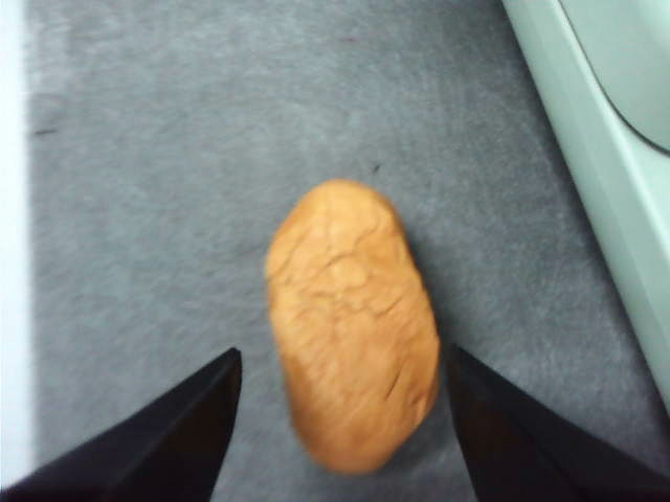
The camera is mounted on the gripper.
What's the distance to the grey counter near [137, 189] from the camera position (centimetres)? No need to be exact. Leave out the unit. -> 20
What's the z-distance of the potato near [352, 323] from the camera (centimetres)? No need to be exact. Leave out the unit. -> 14
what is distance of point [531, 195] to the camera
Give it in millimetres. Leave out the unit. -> 200
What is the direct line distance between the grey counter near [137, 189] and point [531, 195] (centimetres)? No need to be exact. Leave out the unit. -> 16
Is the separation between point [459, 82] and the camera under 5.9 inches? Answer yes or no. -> No.
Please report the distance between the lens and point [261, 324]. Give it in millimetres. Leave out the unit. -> 181
